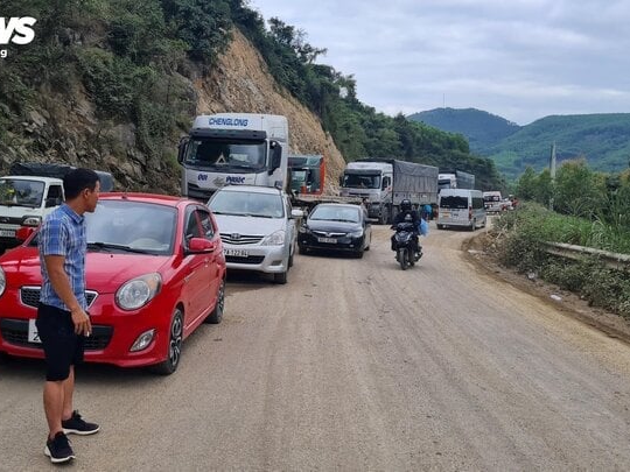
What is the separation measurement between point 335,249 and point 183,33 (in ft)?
77.4

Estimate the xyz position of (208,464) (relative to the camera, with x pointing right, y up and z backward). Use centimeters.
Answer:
(-66, -141, -408)

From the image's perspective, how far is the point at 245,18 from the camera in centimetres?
5151

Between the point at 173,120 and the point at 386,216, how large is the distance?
13.6 m

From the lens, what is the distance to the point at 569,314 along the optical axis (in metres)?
11.1

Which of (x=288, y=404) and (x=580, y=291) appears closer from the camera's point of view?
(x=288, y=404)

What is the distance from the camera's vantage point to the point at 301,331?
322 inches

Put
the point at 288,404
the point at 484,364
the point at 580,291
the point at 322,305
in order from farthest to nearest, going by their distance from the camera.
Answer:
the point at 580,291, the point at 322,305, the point at 484,364, the point at 288,404

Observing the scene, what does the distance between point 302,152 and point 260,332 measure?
149 feet

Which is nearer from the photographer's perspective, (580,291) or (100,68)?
(580,291)

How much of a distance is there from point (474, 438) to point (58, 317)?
298cm

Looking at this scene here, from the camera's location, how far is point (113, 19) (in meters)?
29.0

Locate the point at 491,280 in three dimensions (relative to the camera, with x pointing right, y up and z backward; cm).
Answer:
(400, -101, -1536)

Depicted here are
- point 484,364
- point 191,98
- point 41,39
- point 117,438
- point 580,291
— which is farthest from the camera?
point 191,98

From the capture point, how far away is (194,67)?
39.1 m

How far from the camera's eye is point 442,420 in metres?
5.18

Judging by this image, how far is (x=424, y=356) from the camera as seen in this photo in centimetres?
723

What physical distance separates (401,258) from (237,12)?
39388 mm

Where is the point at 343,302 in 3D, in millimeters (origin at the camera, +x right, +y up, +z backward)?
(450, -1058, -10628)

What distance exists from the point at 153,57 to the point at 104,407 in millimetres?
28649

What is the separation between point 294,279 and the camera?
13.2 metres

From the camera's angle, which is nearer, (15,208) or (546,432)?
(546,432)

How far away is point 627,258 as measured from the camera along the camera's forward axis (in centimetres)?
1161
